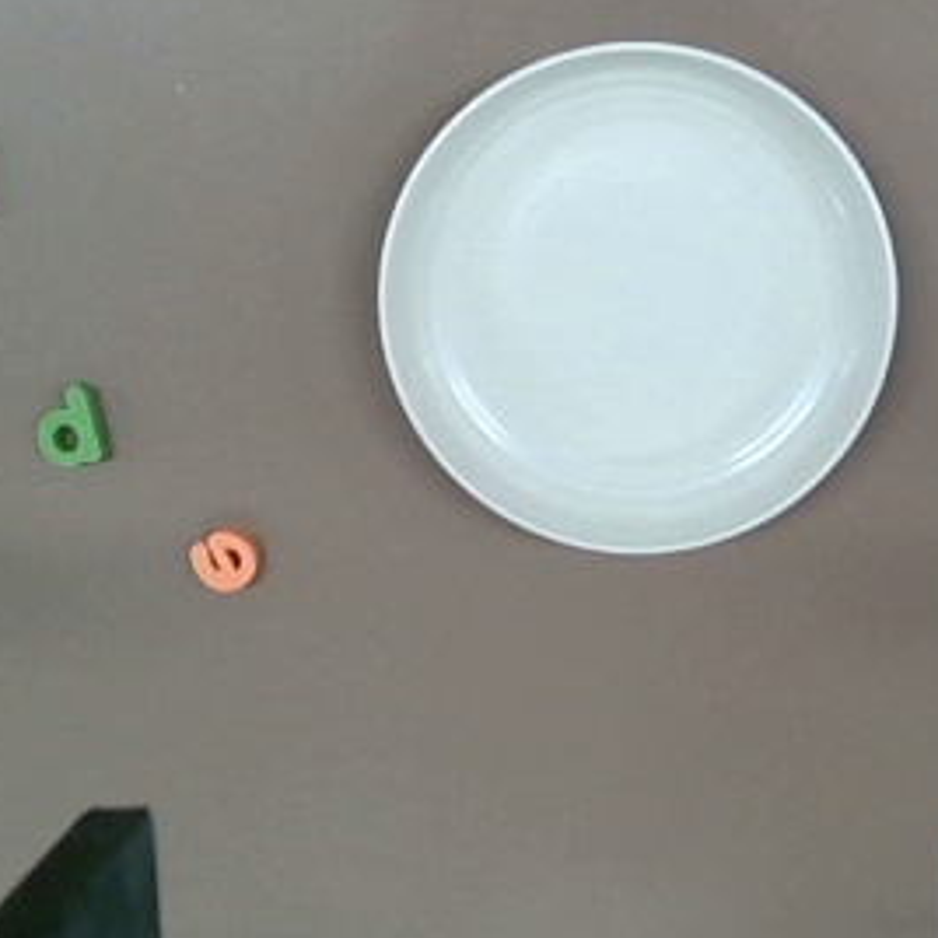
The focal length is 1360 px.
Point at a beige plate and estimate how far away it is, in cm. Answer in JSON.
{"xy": [638, 302], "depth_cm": 53.9}
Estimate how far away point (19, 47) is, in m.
0.521
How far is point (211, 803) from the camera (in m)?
0.585
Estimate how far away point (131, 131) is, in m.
0.528
